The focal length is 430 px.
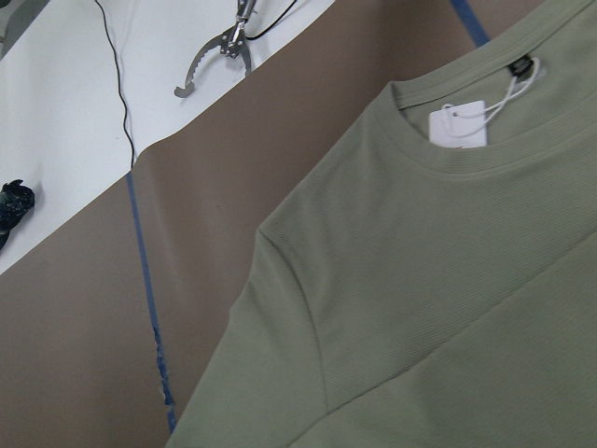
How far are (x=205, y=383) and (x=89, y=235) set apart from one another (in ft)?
0.90

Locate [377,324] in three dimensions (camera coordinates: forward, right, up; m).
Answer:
(0.329, 0.059, -0.078)

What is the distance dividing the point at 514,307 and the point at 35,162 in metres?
0.94

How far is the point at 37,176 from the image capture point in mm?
881

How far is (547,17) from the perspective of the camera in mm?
303

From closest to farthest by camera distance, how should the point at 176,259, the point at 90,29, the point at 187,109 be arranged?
the point at 176,259, the point at 187,109, the point at 90,29

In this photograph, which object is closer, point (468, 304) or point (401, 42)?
point (468, 304)

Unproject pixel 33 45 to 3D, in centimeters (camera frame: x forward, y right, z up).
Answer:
(100.9, -62.7, 41.7)

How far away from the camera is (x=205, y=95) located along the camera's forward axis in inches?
25.34

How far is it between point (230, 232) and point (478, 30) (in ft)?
0.91

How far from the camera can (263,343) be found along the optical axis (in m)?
0.38

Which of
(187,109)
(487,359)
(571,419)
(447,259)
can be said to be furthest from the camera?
(187,109)

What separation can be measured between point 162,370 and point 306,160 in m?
0.26

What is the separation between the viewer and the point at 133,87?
75.1cm

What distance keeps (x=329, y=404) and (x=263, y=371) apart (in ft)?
0.23

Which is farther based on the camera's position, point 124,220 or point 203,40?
point 203,40

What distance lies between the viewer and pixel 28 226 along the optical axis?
2.844ft

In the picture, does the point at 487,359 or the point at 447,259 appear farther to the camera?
the point at 447,259

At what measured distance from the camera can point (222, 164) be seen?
0.45 metres

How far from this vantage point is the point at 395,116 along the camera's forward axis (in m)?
0.35

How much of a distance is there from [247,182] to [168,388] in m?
0.22

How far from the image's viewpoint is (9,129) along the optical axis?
997 mm

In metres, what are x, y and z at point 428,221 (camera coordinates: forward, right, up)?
(0.322, 0.096, 0.001)
